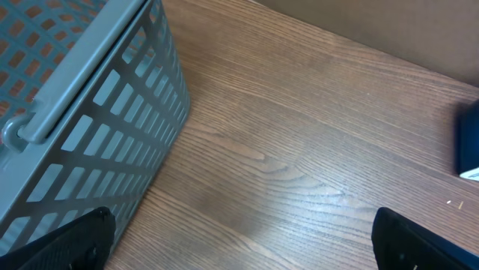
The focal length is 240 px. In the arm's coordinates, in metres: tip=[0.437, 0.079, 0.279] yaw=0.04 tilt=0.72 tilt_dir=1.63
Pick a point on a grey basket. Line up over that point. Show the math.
Grey basket: at (88, 52)
Spot straight below the gripper: (244, 207)
Offset right in the picture ≈ -0.082 m
Offset up in the picture ≈ 0.083 m
Picture right, in the arm's axes = (cos(yaw), sin(yaw)) = (cos(0.04), sin(0.04)) = (0.999, 0.040)
Picture up, in the arm's axes = (-sin(yaw), cos(yaw)) = (-0.040, 0.999)
Move = offset right * picture right + offset up * picture up = -0.082 * (0.999, 0.040) + 0.083 * (-0.040, 0.999) = (-0.085, 0.080) m
Target = tip + move = (0.437, 0.079) + (-0.085, 0.080) = (0.352, 0.159) m
Distance to move = sqrt((-0.085)^2 + 0.080^2) = 0.117 m
Lined up before moving (within 0.02 m)? 0.117 >= 0.02, so no
